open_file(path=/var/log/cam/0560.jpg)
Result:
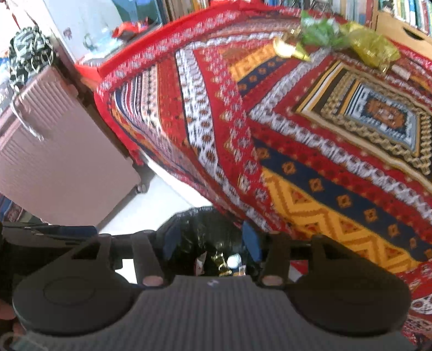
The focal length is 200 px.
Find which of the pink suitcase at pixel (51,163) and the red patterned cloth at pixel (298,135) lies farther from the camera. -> The pink suitcase.
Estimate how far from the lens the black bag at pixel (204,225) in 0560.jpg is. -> 52.4 cm.
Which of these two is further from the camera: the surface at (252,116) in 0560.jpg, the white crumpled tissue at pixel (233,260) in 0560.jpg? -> The white crumpled tissue at pixel (233,260) in 0560.jpg.
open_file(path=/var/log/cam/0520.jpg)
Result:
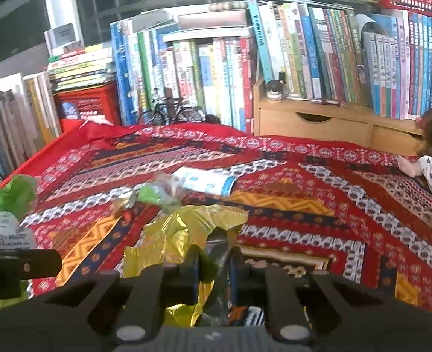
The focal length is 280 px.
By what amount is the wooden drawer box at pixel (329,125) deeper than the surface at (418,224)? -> 17.6 cm.
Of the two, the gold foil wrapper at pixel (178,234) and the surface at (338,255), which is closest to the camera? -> The gold foil wrapper at pixel (178,234).
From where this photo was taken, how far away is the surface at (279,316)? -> 6.2 cm.
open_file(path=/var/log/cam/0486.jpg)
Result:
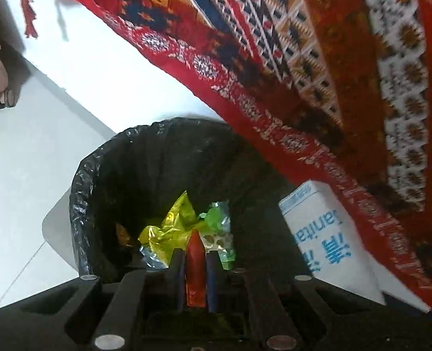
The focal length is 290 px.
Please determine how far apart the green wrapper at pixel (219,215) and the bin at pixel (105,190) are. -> 19.0 cm.
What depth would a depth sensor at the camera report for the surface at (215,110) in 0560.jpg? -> 26.4 cm.
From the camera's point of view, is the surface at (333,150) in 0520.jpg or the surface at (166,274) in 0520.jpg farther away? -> The surface at (333,150) in 0520.jpg.
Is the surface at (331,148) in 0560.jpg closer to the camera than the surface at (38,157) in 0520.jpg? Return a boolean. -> True
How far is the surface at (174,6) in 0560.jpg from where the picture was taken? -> 49.0 cm.
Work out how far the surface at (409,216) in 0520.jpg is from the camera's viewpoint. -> 39.6 cm.
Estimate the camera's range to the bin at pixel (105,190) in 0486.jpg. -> 31.9 cm.
